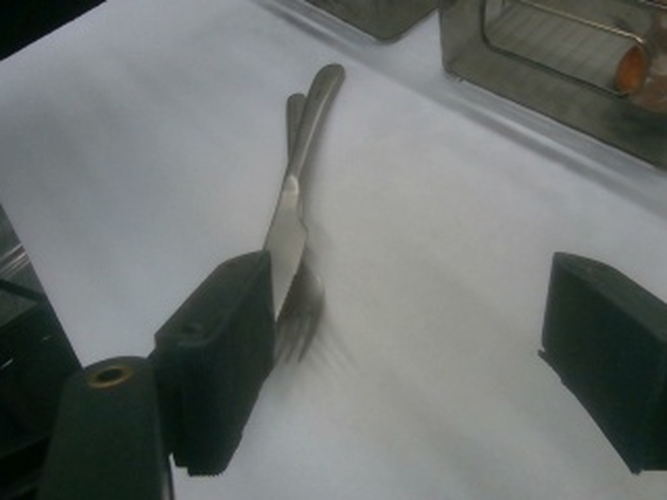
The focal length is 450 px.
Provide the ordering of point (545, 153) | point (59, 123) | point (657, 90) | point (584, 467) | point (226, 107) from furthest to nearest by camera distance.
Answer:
point (59, 123), point (226, 107), point (545, 153), point (657, 90), point (584, 467)

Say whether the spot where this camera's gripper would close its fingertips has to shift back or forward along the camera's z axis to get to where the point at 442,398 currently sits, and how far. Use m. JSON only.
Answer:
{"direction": "forward", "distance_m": 0.070}

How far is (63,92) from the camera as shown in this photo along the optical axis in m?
0.372

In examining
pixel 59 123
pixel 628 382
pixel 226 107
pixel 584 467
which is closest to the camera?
pixel 628 382

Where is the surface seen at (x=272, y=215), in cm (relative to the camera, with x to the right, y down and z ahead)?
(-3.3, -1.9, 25.4)

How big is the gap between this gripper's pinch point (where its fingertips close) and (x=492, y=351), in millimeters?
96

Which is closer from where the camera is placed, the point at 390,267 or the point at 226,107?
the point at 390,267

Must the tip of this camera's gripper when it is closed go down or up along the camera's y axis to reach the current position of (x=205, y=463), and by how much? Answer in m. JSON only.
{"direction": "down", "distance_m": 0.027}

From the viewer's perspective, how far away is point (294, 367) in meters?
0.205

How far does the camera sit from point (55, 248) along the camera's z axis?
0.934ft

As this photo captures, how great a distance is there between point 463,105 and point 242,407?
0.757ft

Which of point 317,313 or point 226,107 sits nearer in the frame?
point 317,313

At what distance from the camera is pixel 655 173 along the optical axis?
206mm

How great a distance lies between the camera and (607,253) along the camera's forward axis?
0.193 meters

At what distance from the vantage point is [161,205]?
0.281 metres

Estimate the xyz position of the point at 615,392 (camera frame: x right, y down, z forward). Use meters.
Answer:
(0.047, 0.024, 0.072)

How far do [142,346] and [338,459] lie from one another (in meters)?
0.115

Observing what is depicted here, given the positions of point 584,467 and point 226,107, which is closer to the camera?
point 584,467

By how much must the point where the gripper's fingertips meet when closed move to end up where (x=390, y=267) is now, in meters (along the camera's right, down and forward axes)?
(0.010, 0.002, 0.107)

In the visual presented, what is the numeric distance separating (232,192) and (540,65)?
180 millimetres

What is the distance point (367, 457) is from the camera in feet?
0.584

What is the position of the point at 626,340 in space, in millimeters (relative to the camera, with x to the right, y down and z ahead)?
(47, 15, 69)

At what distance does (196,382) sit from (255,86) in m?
0.285

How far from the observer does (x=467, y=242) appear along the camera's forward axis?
21.4cm

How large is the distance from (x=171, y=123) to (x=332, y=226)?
15.4 cm

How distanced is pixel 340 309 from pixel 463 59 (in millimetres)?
161

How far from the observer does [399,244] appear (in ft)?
0.734
